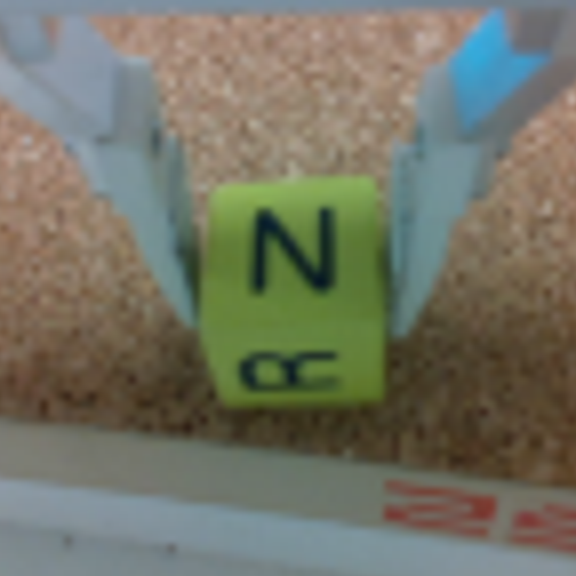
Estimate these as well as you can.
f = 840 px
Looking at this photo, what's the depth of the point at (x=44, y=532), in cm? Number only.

28.4

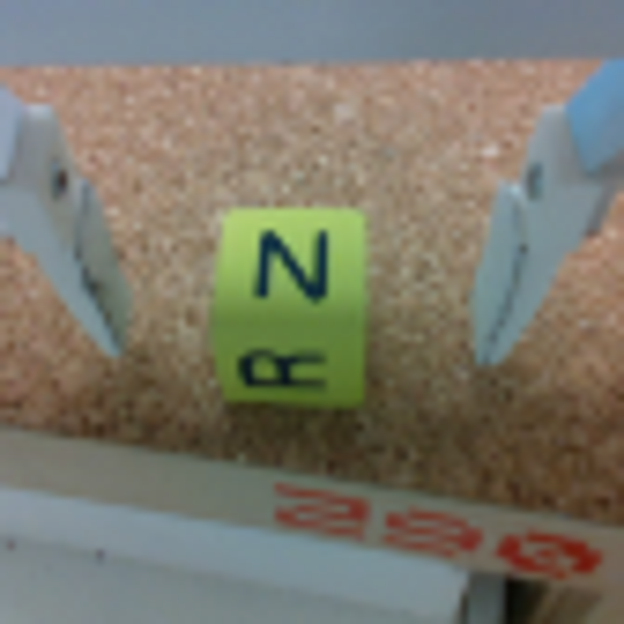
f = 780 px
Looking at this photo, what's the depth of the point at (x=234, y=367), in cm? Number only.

18.1

